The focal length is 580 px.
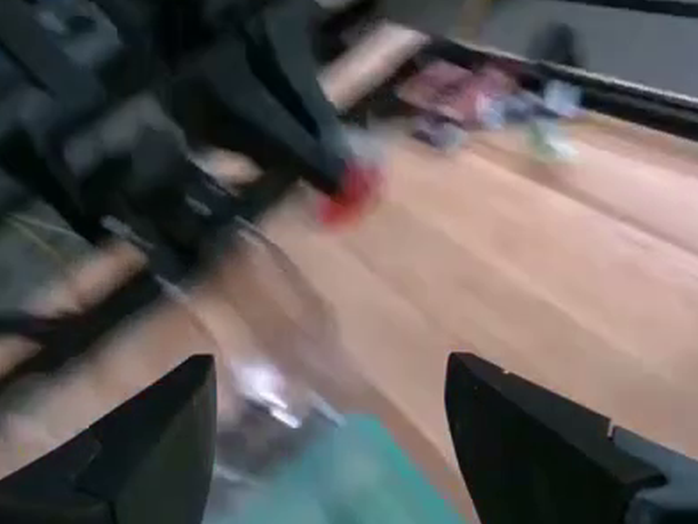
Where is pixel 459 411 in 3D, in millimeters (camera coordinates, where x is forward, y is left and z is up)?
(101, -19, -26)

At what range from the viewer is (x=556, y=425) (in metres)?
0.077

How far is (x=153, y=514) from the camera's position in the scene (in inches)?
2.64

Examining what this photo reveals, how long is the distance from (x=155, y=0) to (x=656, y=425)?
0.353m

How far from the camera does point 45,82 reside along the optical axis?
0.485 m

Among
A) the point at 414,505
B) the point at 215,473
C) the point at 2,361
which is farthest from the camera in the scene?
the point at 2,361

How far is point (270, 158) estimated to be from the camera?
238 millimetres

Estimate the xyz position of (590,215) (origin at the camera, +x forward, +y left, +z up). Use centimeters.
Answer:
(48.1, -19.0, 3.6)

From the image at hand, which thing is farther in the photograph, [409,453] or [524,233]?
[524,233]

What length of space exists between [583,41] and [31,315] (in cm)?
208.9

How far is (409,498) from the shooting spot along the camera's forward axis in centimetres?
37.9

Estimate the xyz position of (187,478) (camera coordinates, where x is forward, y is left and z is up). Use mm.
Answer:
(81, 24, -32)

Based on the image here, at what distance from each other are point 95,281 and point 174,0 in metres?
0.555

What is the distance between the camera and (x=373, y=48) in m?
0.822

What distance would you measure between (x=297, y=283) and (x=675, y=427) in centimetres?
32.5

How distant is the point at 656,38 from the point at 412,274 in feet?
6.144

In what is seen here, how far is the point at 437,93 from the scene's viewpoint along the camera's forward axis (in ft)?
2.137

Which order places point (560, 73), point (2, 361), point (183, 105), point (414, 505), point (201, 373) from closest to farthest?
point (201, 373) → point (183, 105) → point (414, 505) → point (560, 73) → point (2, 361)

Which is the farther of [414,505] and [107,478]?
[414,505]

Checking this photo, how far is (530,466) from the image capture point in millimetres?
79

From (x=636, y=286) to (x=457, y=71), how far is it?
1.122 feet

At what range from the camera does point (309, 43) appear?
9.46 inches

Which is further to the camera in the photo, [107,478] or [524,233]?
[524,233]
